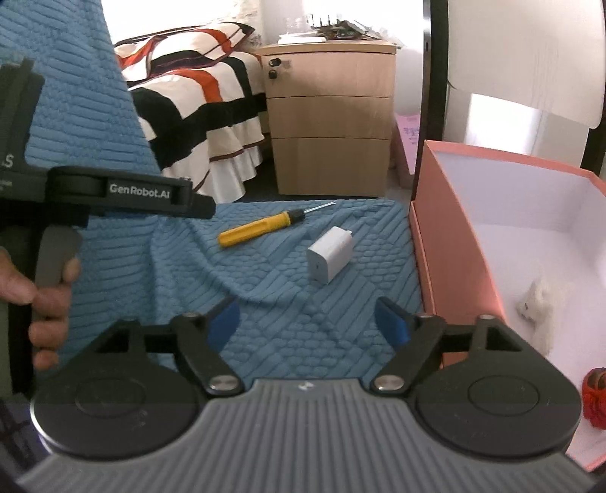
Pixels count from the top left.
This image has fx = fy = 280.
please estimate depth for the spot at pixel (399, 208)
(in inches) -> 14.6 inches.
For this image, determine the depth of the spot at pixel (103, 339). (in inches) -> 2.6 inches.
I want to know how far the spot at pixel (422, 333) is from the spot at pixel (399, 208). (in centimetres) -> 31.4 centimetres.
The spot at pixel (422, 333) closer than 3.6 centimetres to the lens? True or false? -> False.
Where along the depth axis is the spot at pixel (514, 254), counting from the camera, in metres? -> 0.297 metres.
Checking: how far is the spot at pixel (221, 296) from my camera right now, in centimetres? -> 29.4 centimetres.
